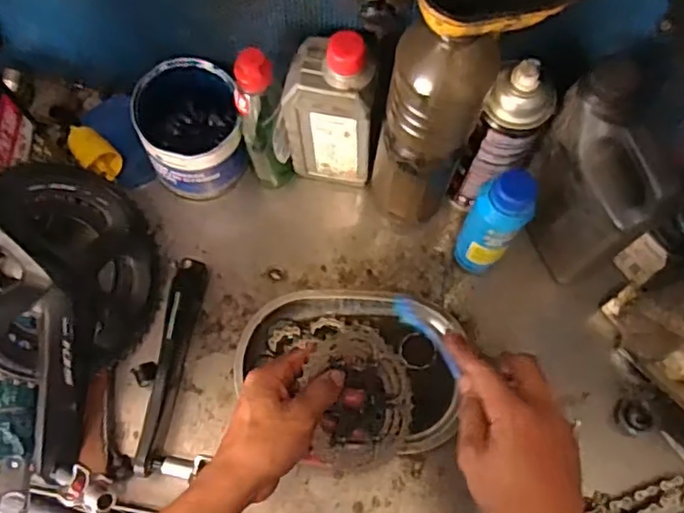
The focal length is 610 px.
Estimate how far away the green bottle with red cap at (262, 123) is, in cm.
58.8
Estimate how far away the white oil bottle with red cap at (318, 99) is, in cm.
57.1
